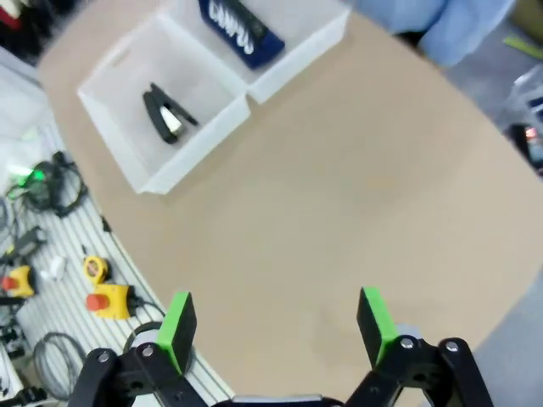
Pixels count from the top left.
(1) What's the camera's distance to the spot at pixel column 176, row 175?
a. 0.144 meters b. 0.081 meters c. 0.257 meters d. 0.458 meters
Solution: d
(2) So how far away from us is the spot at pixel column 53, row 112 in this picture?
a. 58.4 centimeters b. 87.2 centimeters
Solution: a
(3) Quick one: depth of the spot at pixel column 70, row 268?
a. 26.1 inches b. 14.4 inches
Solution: a
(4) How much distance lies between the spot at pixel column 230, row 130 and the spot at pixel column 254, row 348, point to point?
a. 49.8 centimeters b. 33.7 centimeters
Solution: b
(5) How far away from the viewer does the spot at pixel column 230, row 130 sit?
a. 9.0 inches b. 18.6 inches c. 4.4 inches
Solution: b
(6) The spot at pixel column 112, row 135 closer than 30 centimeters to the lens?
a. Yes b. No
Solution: b
